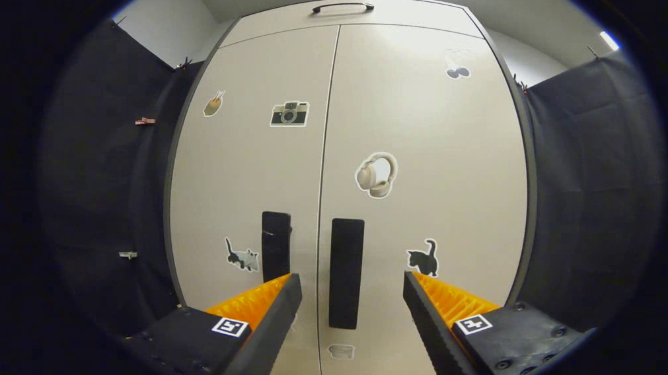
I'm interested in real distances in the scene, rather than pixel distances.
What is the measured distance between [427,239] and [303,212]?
0.438 feet

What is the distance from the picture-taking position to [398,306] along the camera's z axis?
19.5 centimetres

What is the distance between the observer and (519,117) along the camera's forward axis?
0.180 metres

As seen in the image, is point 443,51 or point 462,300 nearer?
point 462,300

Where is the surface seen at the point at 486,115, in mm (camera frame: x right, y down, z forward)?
(182, -98, 192)

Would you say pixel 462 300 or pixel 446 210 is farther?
pixel 446 210

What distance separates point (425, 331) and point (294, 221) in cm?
17.5

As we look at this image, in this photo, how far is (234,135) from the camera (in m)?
0.248

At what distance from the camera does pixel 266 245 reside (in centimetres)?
19.4

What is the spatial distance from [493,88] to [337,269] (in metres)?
0.310

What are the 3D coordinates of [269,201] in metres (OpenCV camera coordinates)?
(-0.072, 0.018, 0.231)

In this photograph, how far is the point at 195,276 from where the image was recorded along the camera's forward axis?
24.4cm

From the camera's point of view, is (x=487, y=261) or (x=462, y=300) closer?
(x=462, y=300)

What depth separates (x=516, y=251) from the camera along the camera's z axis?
0.564 ft

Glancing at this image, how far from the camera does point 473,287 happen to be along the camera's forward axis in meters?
0.180

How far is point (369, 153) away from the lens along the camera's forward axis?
0.215m

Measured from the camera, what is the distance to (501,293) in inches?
6.69

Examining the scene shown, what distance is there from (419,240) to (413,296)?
9.4 cm

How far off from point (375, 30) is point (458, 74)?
0.478 ft

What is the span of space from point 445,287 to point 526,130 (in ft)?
0.793

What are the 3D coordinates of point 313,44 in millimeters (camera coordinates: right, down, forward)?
(-35, -236, 243)
